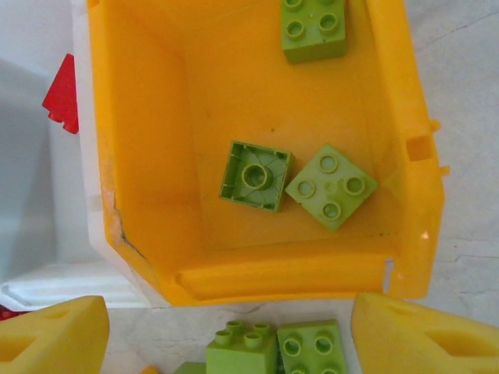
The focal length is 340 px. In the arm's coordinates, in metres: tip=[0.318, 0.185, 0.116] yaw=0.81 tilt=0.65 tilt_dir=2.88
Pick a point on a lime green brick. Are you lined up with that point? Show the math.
Lime green brick: at (314, 9)
Going straight down, the gripper lands at: (275, 277)
Error right in the picture ≈ 0.020 m
Error up in the picture ≈ 0.130 m
Picture right, in the arm's axes = (cos(yaw), sin(yaw)) = (cos(0.81), sin(0.81)) = (0.689, 0.724)
Picture up, in the arm's axes = (-sin(yaw), cos(yaw)) = (-0.724, 0.689)
Move = error right × picture right + error up × picture up = 0.020 × (0.689, 0.724) + 0.130 × (-0.724, 0.689) = (-0.080, 0.104) m
Target = tip + move = (0.318, 0.185) + (-0.080, 0.104) = (0.238, 0.289) m
Distance to move = √((-0.080)² + 0.104²) = 0.131 m
Lined up (within 0.02 m)? 0.131 ≥ 0.02, so no
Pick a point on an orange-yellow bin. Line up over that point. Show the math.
Orange-yellow bin: at (194, 76)
Going straight down, the gripper lands at: (275, 277)
Error right in the picture ≈ -0.055 m
Error up in the picture ≈ 0.115 m
Picture right, in the arm's axes = (cos(yaw), sin(yaw)) = (cos(0.81), sin(0.81)) = (0.689, 0.724)
Picture up, in the arm's axes = (-sin(yaw), cos(yaw)) = (-0.724, 0.689)
Move = error right × picture right + error up × picture up = -0.055 × (0.689, 0.724) + 0.115 × (-0.724, 0.689) = (-0.121, 0.039) m
Target = tip + move = (0.318, 0.185) + (-0.121, 0.039) = (0.197, 0.224) m
Distance to move = √((-0.121)² + 0.039²) = 0.127 m
Lined up before moving (within 0.02 m)? 0.127 ≥ 0.02, so no
